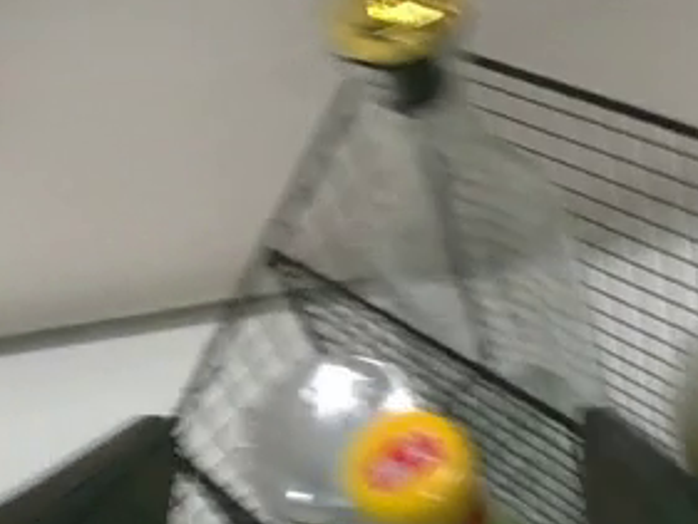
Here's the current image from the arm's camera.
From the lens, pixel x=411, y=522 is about 9.4 inches away.
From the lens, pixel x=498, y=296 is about 11.6 inches away.
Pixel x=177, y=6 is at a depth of 20.2 inches.
